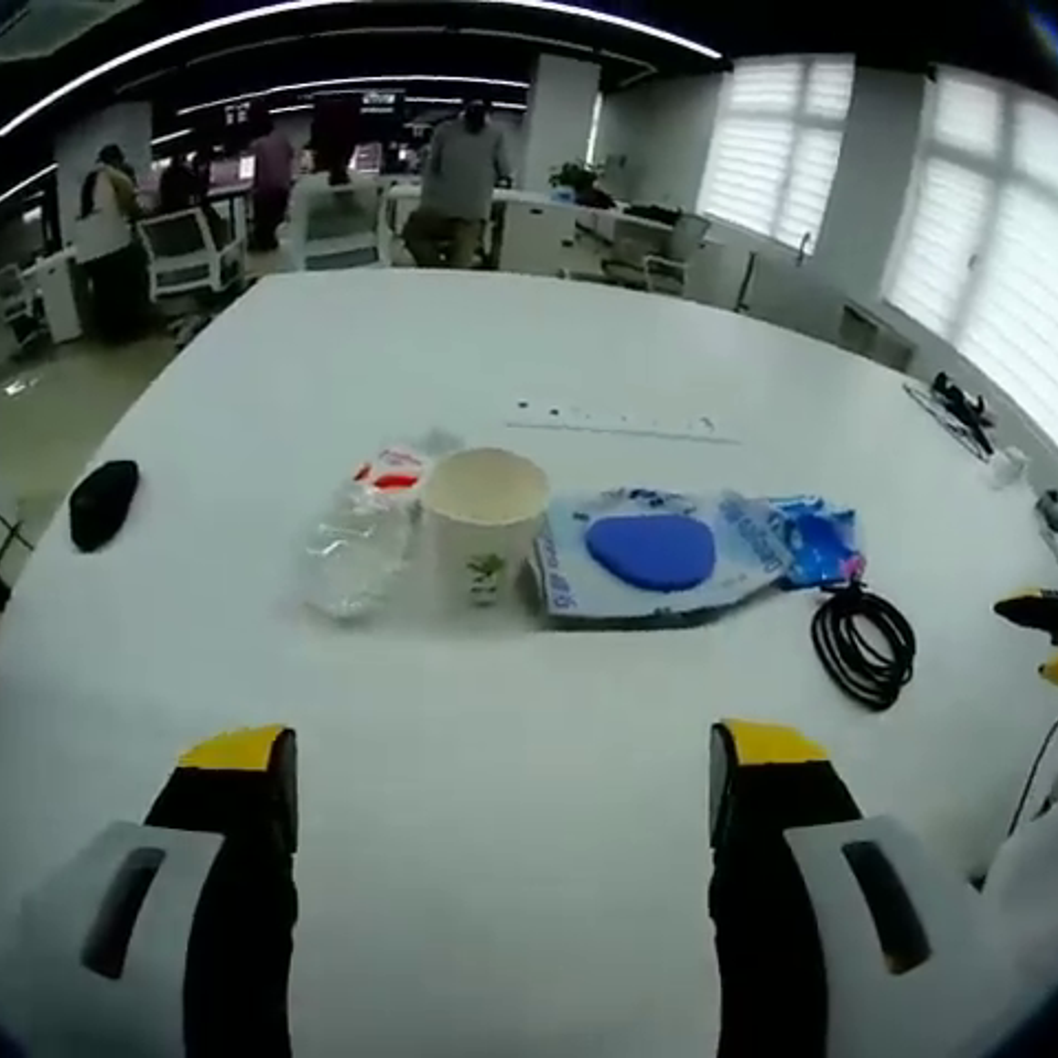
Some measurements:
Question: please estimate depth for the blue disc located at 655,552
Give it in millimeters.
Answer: 339 millimeters

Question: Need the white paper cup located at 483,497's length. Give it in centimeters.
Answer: 9.5 centimeters

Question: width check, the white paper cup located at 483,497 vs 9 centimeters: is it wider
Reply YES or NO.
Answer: NO

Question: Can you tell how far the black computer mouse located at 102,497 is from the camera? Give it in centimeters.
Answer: 28.8 centimeters

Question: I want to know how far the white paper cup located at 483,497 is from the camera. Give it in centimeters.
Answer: 27.5 centimeters

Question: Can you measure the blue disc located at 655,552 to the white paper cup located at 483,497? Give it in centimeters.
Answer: 14.6 centimeters

